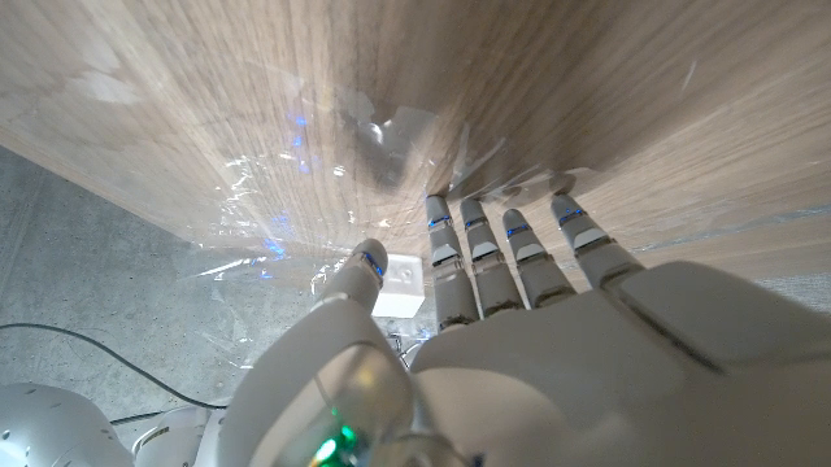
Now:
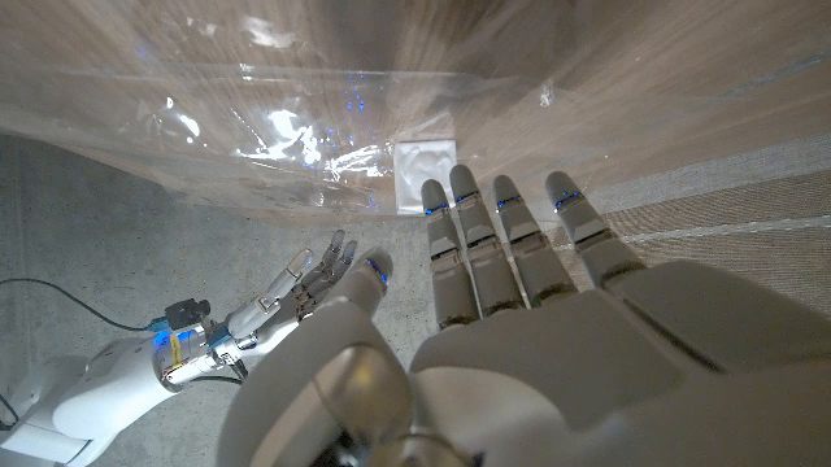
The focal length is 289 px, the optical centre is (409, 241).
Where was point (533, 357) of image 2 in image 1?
on the gripper
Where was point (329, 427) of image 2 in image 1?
moved
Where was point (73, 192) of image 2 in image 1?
[81, 224]
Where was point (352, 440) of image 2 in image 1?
moved
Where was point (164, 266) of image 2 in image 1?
[147, 312]
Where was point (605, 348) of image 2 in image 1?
on the gripper
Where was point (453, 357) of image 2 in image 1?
on the gripper
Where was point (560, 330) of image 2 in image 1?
on the gripper
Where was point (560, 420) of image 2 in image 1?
on the gripper
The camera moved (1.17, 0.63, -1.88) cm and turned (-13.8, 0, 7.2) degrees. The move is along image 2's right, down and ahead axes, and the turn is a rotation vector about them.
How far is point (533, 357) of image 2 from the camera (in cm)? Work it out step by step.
Same point in image 1: it moves with the camera, so can't triangulate
Depth ≈ 5.8 cm
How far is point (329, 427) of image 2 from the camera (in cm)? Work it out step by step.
Same point in image 1: it moved, so can't triangulate
Depth ≈ 5.2 cm
